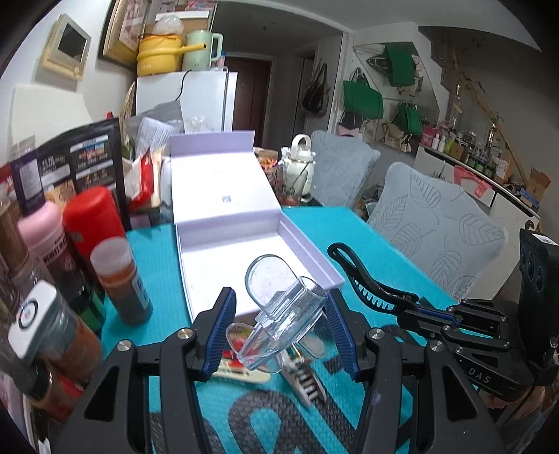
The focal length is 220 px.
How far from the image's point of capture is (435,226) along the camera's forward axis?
495 millimetres

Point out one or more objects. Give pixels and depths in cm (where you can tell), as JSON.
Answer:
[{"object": "clear plastic hair clip", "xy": [269, 283]}, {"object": "black clip", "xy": [356, 276], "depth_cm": 17.6}, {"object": "open white box", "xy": [314, 251], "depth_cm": 36.5}]

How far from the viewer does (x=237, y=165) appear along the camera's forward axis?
1.641 ft

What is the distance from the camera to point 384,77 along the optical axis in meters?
1.63

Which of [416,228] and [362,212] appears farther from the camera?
[362,212]

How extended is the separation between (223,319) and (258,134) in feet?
13.53

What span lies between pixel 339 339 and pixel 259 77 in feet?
13.60

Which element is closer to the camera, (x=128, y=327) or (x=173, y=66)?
(x=128, y=327)

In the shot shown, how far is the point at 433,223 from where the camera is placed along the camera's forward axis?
501 millimetres

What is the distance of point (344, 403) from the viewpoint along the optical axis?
0.640 feet

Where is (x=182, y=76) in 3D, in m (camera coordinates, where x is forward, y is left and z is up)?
(0.725, 0.451, 0.751)

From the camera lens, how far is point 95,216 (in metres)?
0.23

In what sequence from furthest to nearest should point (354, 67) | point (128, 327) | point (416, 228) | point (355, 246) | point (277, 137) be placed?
point (277, 137)
point (354, 67)
point (416, 228)
point (355, 246)
point (128, 327)

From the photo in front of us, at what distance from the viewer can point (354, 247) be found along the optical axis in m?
0.47

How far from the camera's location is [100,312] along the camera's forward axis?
225 mm

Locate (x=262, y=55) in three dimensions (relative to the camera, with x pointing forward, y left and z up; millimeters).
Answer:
(2715, 269, 3123)

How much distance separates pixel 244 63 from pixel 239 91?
0.55m

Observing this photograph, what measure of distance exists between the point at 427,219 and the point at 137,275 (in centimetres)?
68.8
